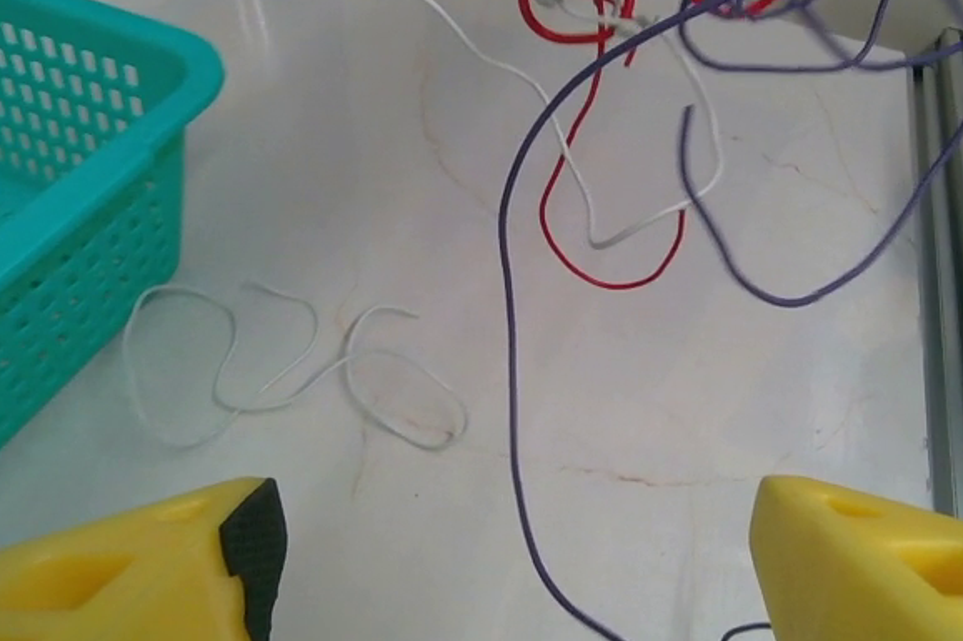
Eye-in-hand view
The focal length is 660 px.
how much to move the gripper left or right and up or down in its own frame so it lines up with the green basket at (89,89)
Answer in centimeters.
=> Left: 18.0 centimeters, up: 2.1 centimeters.
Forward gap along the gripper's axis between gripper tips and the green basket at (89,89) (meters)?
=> 0.211 meters.
